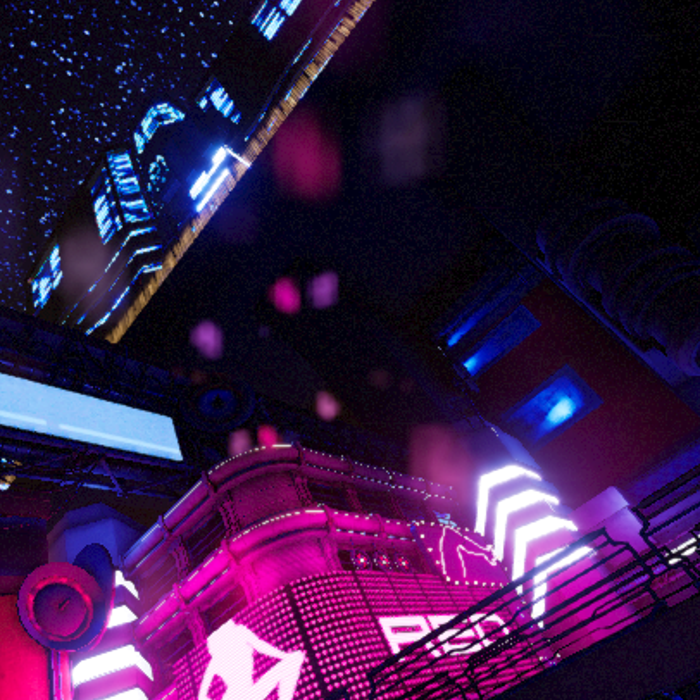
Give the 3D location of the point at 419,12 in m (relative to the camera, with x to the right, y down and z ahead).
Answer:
(6.15, -31.91, 55.74)

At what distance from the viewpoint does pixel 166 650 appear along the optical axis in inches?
1242

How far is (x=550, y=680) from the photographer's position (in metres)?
7.91

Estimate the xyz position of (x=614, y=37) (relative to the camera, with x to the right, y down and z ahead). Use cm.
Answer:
(2652, -3191, 6287)

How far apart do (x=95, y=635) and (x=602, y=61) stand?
70.6 meters

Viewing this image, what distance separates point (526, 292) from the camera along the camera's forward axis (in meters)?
62.9

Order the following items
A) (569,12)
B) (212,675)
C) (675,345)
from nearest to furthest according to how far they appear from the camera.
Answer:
(212,675) → (675,345) → (569,12)

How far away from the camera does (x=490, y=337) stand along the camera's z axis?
63825 mm

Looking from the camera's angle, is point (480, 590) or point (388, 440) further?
point (388, 440)

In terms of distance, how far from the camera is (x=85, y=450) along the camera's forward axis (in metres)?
30.1

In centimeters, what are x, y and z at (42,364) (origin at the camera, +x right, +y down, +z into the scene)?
(-1916, 94, 3195)

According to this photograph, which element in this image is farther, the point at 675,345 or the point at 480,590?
the point at 675,345

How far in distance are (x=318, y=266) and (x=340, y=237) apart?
14.3 ft

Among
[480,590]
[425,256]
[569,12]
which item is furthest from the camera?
[425,256]

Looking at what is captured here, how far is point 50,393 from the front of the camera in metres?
30.8

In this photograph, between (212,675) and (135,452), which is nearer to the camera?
(212,675)

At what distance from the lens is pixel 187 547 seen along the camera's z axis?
108 ft

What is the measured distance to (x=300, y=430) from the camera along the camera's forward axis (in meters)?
50.6

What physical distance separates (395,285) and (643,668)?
68.4 m

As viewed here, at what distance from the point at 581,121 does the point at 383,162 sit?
25037mm

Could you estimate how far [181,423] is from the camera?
134ft

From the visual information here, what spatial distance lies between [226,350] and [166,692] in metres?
45.4

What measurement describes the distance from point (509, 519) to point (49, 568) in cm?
3419
